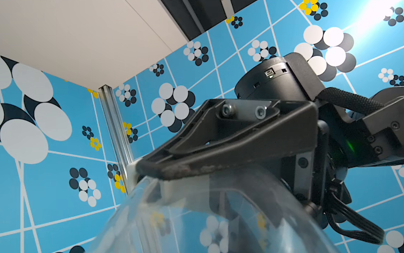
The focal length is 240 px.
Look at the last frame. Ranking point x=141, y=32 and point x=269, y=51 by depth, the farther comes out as point x=141, y=32.
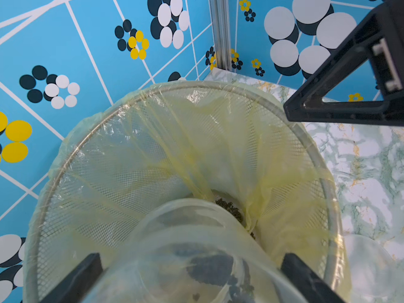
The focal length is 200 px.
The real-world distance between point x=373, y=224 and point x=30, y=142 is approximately 61.0 centimetres.
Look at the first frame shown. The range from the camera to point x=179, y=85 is 72.7 centimetres.
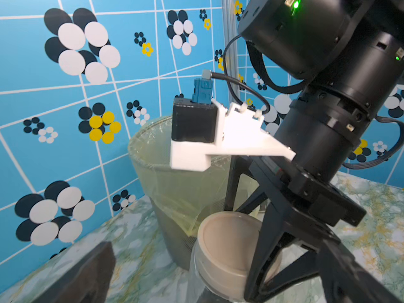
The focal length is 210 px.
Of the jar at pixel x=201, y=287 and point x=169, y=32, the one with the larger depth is point x=169, y=32.
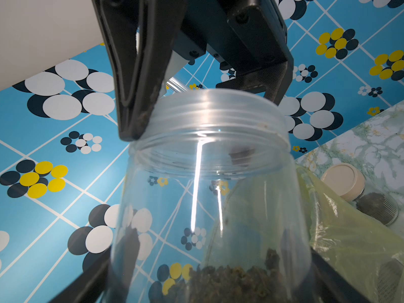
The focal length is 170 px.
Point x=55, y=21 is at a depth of 51.8 centimetres.
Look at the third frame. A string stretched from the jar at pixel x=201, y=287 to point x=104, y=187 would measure 55.3 centimetres.
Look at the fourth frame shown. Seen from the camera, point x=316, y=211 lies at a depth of 19.3 centimetres.
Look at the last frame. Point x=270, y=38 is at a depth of 9.4 centimetres.
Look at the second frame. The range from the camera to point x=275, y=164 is 23.2 centimetres.
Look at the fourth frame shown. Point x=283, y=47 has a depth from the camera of 10.3 centimetres.
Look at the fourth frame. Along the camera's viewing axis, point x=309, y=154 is 66.9 centimetres out.
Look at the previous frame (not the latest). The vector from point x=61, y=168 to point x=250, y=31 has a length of 59.5 centimetres.
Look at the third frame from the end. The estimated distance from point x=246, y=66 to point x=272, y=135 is 53.1 centimetres.
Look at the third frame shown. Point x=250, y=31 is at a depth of 13.9 centimetres.
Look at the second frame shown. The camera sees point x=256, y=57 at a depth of 65.1 centimetres.
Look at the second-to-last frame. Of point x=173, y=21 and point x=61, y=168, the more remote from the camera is point x=173, y=21.
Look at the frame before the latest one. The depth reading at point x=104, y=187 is 66.4 centimetres.
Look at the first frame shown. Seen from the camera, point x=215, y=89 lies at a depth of 68.9 centimetres.
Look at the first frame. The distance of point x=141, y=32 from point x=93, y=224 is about 54.8 centimetres.
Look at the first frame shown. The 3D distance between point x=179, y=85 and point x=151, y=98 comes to 9.8 centimetres.
